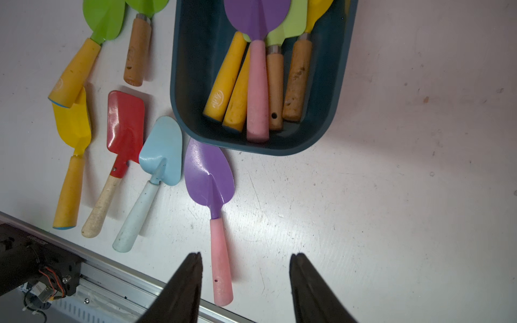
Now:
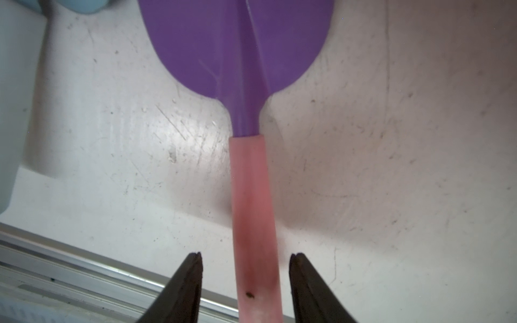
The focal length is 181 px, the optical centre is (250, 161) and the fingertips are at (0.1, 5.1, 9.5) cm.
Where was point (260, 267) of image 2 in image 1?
[220, 268]
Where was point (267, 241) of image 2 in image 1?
[222, 257]
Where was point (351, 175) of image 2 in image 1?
[256, 232]
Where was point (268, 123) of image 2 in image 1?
[224, 213]
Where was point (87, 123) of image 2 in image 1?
[163, 214]
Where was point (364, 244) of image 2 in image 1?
[271, 265]
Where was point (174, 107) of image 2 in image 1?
[193, 208]
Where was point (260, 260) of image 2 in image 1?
[220, 265]
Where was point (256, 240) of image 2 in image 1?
[217, 256]
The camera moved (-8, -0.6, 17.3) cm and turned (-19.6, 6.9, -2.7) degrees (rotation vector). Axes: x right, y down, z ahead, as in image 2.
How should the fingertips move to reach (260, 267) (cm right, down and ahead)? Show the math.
In image 1: (220, 268)
Lens distortion: small, but non-square pixels can throw off triangulation
Estimated depth ~ 8.8 cm
Right of the camera ~ 0.5 cm
Down from the camera ~ 4.8 cm
From the fingertips = (right, down, depth) - fingertips = (0.5, 4.8, 8.8) - (0.1, 5.1, 9.5) = (0.4, -0.3, -0.7) cm
Between the fingers? yes
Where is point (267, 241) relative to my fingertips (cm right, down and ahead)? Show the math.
In image 1: (222, 257)
Lens distortion: small
Without the rotation = (222, 257) rotated by (19.6, -6.9, 2.7) degrees = (201, 187)
Parallax in x = 201 - 267 = -66 px
Pixels from centre = 201 - 250 = -49 px
Depth = (focal length * move right - pixels from centre * move ahead) / parallax = (181 * (-8) - (-49) * 17.3) / (-66) = (-1448 - (-847.7)) / (-66) = -600.3 / (-66) = 9.1 cm
Right of the camera ~ 0.9 cm
Down from the camera ~ 3.8 cm
From the fingertips = (right, down, depth) - fingertips = (0.9, 3.8, 9.1) - (0.1, 5.1, 9.5) = (0.8, -1.3, -0.4) cm
Between the fingers? maybe
